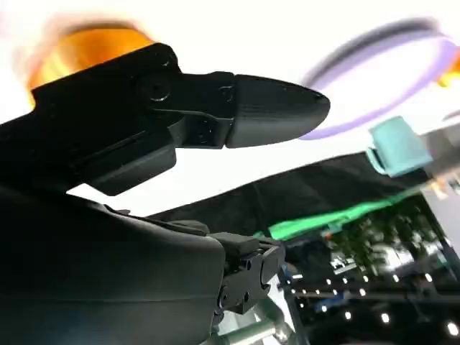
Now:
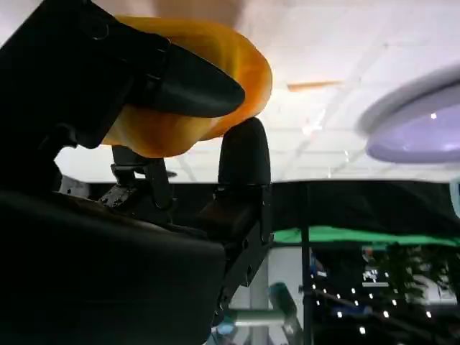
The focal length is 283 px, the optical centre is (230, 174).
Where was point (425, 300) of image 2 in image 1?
[389, 266]
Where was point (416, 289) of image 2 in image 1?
[379, 258]
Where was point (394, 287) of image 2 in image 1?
[361, 264]
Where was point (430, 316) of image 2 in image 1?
[397, 279]
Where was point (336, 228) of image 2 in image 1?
[292, 221]
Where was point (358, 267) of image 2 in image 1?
[325, 257]
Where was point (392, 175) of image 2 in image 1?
[321, 155]
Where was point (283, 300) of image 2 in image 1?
[269, 309]
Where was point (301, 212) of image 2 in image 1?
[258, 215]
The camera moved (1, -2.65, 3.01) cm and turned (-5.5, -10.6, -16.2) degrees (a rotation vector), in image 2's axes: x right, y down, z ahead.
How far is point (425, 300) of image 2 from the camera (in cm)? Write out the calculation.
Same point in image 1: (389, 266)
Lens distortion: small
Without the rotation = (389, 266) rotated by (5.5, 10.6, 16.2) degrees = (425, 298)
Disparity in y = 298 − 300 = -2 px, too small to triangulate
Depth by eye ≈ 413.3 cm
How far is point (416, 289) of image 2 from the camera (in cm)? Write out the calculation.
Same point in image 1: (379, 258)
Lens distortion: small
Without the rotation = (379, 258) rotated by (5.5, 10.6, 16.2) degrees = (417, 286)
Disparity in y = 286 − 289 = -3 px, too small to triangulate
Depth by eye ≈ 401.4 cm
